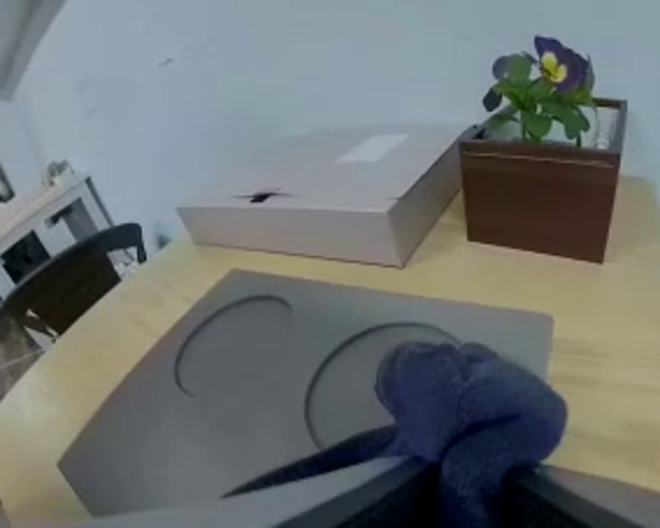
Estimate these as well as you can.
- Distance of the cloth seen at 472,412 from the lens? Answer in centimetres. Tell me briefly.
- The camera sees the cloth seen at 472,412 at a depth of 8.8 cm.
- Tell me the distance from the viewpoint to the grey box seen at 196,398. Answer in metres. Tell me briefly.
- From the viewpoint of this photo, the grey box seen at 196,398 is 0.196 m away.
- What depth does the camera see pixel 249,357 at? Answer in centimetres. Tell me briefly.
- Pixel 249,357 sits 20.9 cm from the camera.
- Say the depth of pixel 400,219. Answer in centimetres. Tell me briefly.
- The camera is separated from pixel 400,219 by 29.4 cm.
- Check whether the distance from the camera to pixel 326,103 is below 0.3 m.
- No
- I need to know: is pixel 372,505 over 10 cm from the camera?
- No
